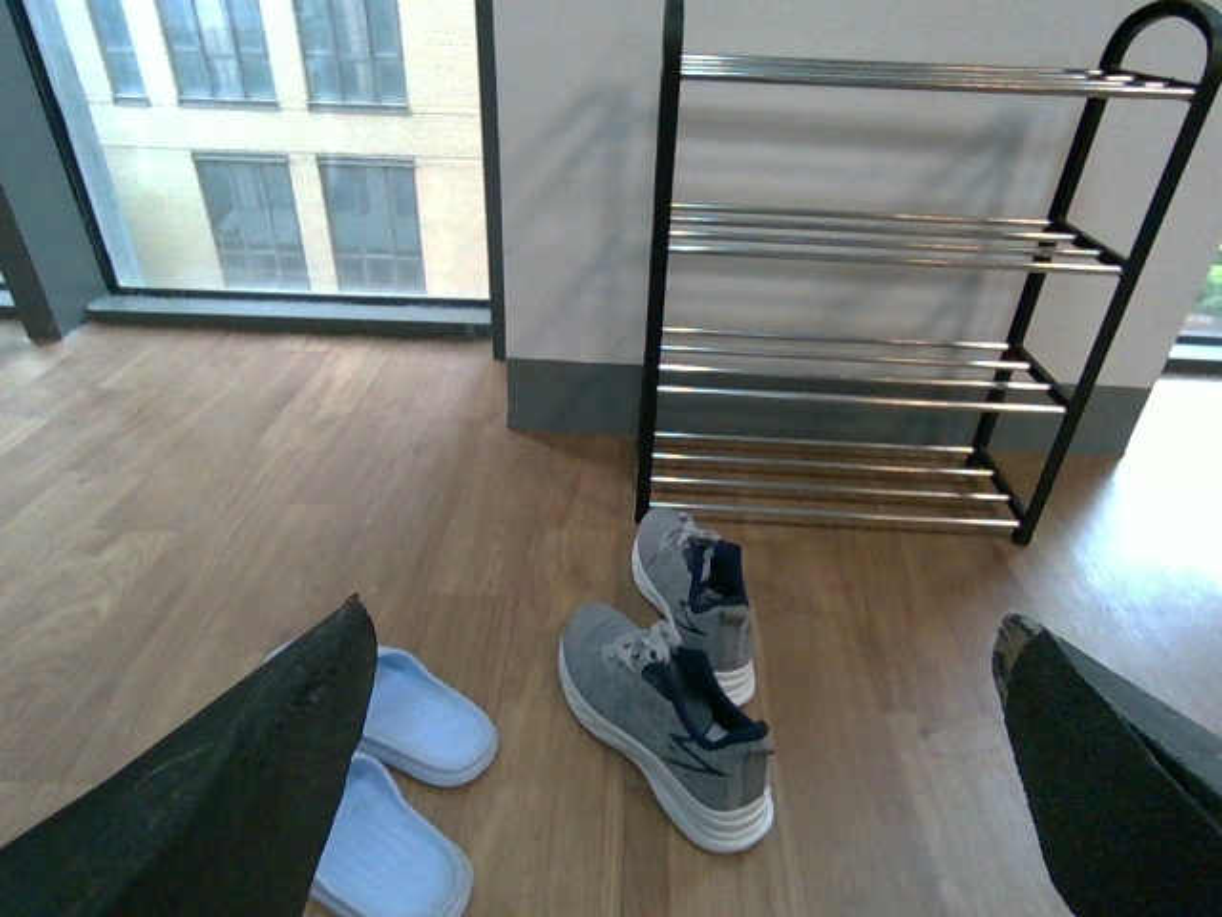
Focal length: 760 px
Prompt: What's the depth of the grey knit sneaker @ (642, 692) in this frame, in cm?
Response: 64.4

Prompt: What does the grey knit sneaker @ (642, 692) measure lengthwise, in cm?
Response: 25.7

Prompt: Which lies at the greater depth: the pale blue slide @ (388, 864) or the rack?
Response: rack

